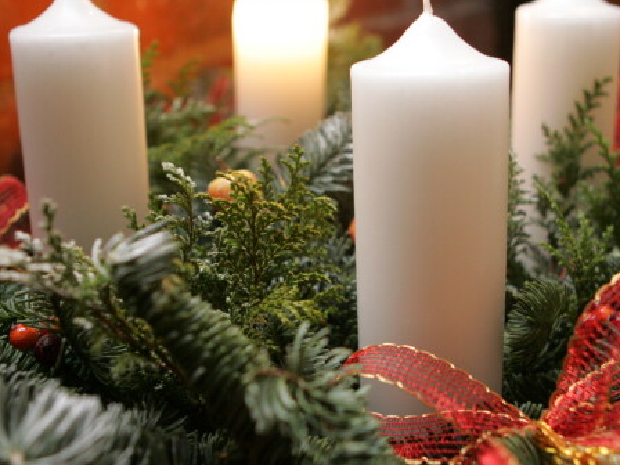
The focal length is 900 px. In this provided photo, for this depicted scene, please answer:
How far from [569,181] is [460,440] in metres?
0.27

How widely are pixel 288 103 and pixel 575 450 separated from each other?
1.39 feet

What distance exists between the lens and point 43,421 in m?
0.33

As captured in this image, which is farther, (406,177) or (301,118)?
(301,118)

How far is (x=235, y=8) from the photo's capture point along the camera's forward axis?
2.43 feet

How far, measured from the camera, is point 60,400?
0.34m

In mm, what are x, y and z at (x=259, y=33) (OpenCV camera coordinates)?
(-41, -160, 727)

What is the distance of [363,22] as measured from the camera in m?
1.45

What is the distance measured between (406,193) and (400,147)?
0.07ft

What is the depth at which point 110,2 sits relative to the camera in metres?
0.97

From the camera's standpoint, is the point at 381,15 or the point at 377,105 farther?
the point at 381,15

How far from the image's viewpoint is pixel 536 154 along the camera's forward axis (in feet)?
2.29

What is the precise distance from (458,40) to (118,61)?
232 mm

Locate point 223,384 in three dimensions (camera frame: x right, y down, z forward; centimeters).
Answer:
(-4, 6, 37)

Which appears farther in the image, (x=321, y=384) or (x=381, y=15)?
(x=381, y=15)

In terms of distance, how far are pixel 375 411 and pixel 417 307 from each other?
7cm

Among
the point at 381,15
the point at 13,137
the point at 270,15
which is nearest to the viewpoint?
the point at 270,15

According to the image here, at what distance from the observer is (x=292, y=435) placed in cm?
36

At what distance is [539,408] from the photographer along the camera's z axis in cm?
47

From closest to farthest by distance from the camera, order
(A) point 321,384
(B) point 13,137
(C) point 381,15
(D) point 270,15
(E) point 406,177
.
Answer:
(A) point 321,384, (E) point 406,177, (D) point 270,15, (B) point 13,137, (C) point 381,15

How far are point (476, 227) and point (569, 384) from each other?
90 mm

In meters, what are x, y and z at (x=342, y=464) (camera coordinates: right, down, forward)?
(0.01, 0.09, 0.36)

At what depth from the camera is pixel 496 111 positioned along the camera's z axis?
44 centimetres
